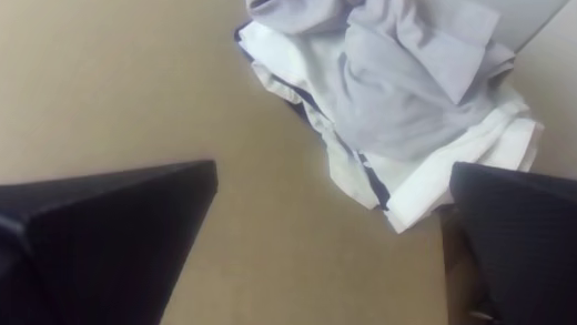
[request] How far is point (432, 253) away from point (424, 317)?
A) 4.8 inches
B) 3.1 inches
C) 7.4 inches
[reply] B
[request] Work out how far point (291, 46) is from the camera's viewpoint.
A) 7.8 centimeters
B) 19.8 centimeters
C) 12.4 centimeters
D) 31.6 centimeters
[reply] D
